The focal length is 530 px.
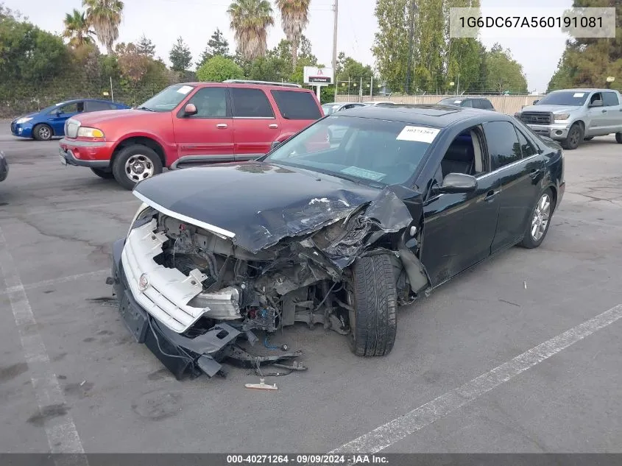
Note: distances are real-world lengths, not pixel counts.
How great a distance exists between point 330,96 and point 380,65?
12.3 meters

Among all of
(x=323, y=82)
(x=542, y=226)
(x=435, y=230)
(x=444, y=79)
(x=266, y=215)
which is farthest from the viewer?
(x=444, y=79)

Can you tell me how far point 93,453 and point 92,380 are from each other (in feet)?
2.33

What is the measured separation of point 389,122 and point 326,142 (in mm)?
643

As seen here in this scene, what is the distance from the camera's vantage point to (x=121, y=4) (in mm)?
35094

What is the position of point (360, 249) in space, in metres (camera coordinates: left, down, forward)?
(-0.32, 0.11, 3.44)

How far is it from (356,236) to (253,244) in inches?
29.4

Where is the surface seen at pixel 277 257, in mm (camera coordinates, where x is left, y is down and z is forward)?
(215, 154, 3350)

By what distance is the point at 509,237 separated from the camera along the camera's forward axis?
17.8ft

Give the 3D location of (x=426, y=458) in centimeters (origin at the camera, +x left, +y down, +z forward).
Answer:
(-60, 116, 272)

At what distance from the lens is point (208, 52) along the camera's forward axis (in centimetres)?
7975

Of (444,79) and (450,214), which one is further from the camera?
(444,79)

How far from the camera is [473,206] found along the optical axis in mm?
4555

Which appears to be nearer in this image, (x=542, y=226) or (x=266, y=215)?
(x=266, y=215)

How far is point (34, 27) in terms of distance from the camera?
30.5m

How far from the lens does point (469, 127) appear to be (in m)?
4.75

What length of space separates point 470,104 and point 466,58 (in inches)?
1144

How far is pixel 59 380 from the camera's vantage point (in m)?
3.33

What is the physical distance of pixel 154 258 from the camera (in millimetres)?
3902

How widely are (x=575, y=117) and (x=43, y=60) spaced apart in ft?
90.7

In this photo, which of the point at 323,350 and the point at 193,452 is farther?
the point at 323,350

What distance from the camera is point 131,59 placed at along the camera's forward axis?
3344cm

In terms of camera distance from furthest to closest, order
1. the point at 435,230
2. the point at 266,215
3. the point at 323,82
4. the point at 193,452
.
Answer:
1. the point at 323,82
2. the point at 435,230
3. the point at 266,215
4. the point at 193,452
